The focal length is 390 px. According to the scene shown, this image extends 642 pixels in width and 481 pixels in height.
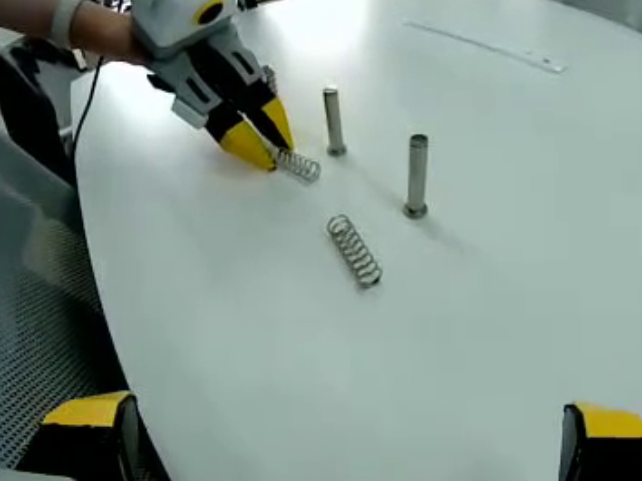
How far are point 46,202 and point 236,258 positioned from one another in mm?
241

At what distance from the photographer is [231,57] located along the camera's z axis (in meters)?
0.289

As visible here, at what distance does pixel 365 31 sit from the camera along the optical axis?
0.571m

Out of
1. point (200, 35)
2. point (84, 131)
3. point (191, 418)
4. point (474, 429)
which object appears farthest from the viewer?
point (84, 131)

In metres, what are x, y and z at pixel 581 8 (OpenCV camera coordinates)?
(0.717, -0.639, 0.739)

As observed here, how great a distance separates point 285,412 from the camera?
0.176 m

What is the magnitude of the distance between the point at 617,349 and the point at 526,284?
0.071 metres

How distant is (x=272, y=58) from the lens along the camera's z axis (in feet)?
1.708

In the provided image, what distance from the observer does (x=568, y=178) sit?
10.55 inches

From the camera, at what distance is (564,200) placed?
251 millimetres

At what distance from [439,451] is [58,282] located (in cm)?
29.9

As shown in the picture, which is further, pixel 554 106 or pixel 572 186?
pixel 554 106

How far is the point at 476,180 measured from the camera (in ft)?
0.913

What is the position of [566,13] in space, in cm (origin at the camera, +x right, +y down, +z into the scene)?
(60.6, -55.9, 68.8)

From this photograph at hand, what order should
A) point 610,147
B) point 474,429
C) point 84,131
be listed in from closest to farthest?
point 474,429 → point 610,147 → point 84,131

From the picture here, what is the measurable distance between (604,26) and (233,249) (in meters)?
0.973

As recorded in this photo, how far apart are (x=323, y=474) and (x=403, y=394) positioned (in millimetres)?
55

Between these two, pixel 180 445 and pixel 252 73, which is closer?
pixel 180 445

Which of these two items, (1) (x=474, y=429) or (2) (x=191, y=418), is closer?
(1) (x=474, y=429)

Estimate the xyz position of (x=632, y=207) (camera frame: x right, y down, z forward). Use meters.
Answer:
(0.249, -0.023, 0.235)

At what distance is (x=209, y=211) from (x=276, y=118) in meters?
0.094

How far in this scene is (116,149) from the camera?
0.387 m

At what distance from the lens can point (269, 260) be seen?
0.808 feet
